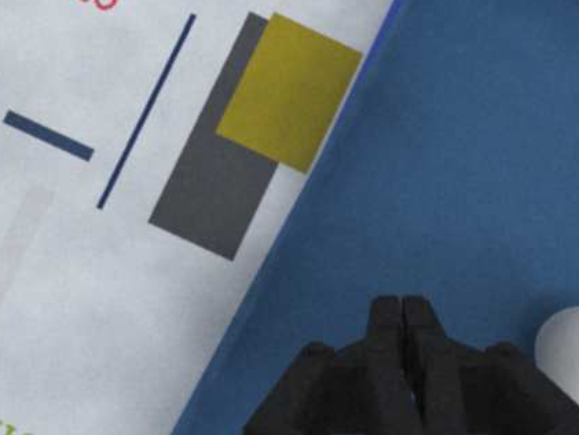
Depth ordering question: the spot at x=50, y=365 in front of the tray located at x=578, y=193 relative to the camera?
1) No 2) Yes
1
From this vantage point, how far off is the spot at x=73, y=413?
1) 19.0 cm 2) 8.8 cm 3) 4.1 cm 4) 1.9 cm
1
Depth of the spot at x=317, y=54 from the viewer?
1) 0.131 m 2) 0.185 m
2
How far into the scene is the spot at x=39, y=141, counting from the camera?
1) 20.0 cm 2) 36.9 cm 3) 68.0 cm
1
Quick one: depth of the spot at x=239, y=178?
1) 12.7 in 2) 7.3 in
2
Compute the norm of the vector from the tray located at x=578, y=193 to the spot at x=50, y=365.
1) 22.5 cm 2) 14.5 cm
1
